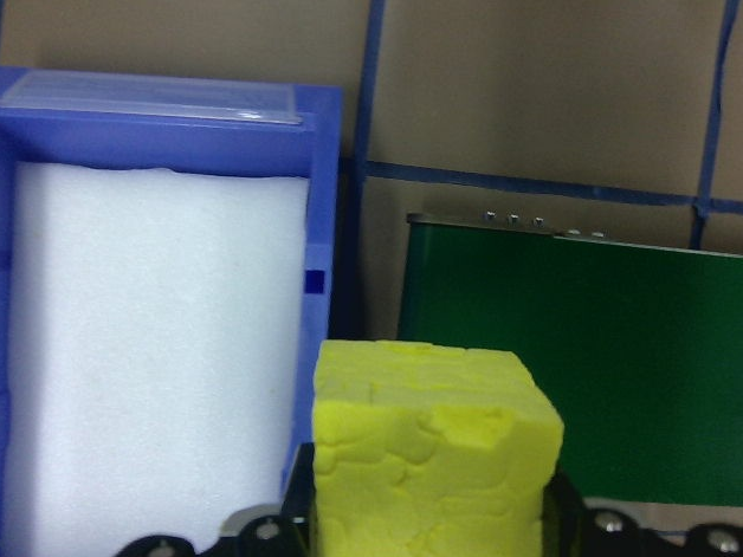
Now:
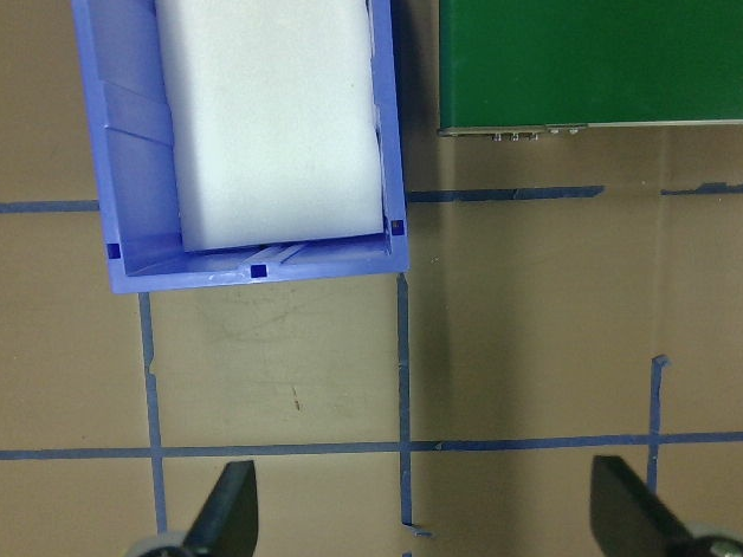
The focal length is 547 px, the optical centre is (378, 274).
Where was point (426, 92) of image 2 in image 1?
hidden
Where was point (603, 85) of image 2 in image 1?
[604, 456]
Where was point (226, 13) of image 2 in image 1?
[110, 279]
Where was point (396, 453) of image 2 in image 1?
out of view
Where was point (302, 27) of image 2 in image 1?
[214, 310]
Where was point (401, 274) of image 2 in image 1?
out of view
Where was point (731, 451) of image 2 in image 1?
out of view
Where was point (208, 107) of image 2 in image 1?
[66, 399]
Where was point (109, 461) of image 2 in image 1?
out of view
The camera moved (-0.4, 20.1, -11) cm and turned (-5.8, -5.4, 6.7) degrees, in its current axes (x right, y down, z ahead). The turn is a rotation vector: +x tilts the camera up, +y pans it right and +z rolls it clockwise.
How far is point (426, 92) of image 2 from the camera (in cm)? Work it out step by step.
Match in image 1: hidden, so can't triangulate
Depth ≈ 48.8 cm
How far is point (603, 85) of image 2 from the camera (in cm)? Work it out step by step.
Match in image 1: (604, 456)
Lens distortion: small
With the camera's turn undone = (604, 456) rotated by (5.8, 5.4, -6.7) degrees = (677, 372)
Disparity in y = 372 - 85 = 287 px
Pixels from centre = 372 - 274 = 98 px
Depth = (focal length * move down - pixels from centre * move ahead) / disparity = (547 * 20.1 - 98 * (-11)) / 287 = (10994.7 - (-1078)) / 287 = 12072.7 / 287 = 42.1 cm
